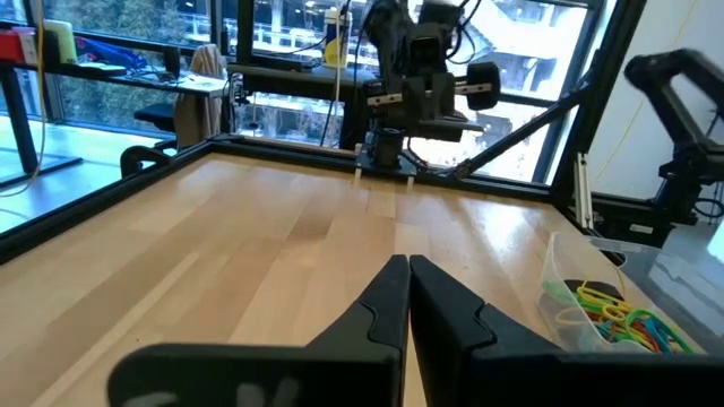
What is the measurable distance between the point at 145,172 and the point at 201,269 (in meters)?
0.28

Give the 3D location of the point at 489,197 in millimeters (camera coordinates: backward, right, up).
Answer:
(-741, 251, 22)

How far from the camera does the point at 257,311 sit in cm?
33.8

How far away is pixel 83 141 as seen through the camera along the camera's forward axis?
2.55 metres

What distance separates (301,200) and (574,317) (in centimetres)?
40.3

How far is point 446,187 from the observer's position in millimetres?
756

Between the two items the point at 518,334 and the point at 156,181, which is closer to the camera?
the point at 518,334

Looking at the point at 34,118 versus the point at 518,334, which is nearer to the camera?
the point at 518,334

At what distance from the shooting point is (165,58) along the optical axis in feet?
5.86

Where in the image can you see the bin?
[566,266]

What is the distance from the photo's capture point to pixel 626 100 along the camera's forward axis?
249.3 cm

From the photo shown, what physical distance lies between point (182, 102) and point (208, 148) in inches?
49.54

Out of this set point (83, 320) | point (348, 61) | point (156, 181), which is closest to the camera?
point (83, 320)

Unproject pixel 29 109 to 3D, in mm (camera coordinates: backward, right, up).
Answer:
(-2341, -2164, 639)

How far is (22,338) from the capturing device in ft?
0.90

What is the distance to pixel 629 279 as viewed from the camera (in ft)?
1.62

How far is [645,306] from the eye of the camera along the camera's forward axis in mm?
438

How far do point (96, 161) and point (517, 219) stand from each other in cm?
257.6
